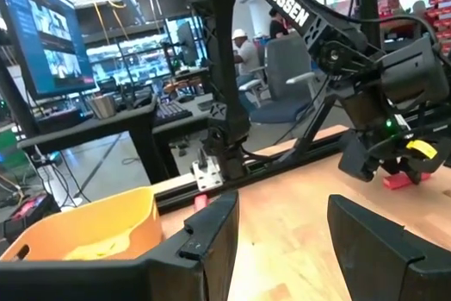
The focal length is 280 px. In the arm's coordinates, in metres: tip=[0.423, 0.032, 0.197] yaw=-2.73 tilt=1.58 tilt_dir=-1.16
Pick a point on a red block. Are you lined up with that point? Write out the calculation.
Red block: pixel (395, 181)
Where the gripper would land if lowered straight down: below the image
Error right in the image ≈ 0.163 m
Error up in the image ≈ 0.328 m
Image right, in the arm's axes = (cos(yaw), sin(yaw)) = (cos(-2.73), sin(-2.73)) = (-0.916, -0.400)
Image up, in the arm's axes = (-sin(yaw), cos(yaw)) = (0.400, -0.916)
Move = error right × image right + error up × image up = 0.163 × (-0.916, -0.400) + 0.328 × (0.400, -0.916) = (-0.018, -0.366) m
Goal = tip + move = (0.423, 0.032) + (-0.018, -0.366) = (0.405, -0.334) m
Distance to move = √((-0.018)² + (-0.366)²) = 0.366 m
Lined up (within 0.02 m)? 0.366 ≥ 0.02, so no
